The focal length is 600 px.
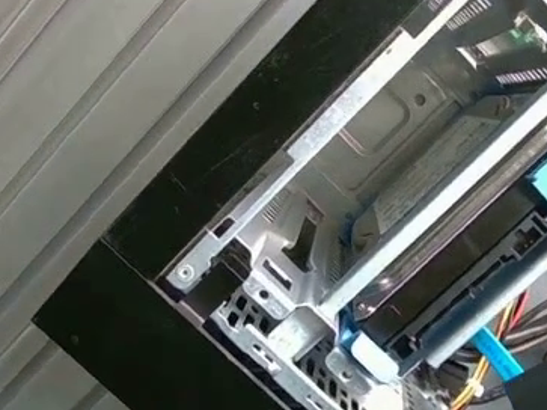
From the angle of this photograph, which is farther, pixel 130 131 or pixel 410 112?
pixel 130 131

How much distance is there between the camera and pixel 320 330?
192 mm

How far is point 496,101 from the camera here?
263mm

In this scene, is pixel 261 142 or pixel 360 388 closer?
pixel 261 142

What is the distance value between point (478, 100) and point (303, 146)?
0.179 m

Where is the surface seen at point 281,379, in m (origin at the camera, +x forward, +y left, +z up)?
(0.179, -0.002, -0.053)

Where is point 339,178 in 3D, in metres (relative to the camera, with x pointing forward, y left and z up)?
(0.339, -0.038, 0.015)

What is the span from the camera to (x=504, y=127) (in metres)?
0.177

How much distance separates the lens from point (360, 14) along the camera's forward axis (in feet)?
0.503

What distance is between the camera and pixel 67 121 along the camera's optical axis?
1.166 ft

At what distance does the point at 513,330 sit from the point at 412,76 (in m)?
0.144

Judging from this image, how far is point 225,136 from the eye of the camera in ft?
0.534

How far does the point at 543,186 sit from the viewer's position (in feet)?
0.561

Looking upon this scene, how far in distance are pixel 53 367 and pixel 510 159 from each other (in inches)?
12.62

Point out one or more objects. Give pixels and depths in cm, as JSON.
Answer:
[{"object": "disk", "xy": [467, 263], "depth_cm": 18.2}]

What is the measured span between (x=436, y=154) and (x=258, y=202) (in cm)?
13.1

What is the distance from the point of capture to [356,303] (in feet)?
0.643

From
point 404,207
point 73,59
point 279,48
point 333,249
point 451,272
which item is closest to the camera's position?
point 279,48
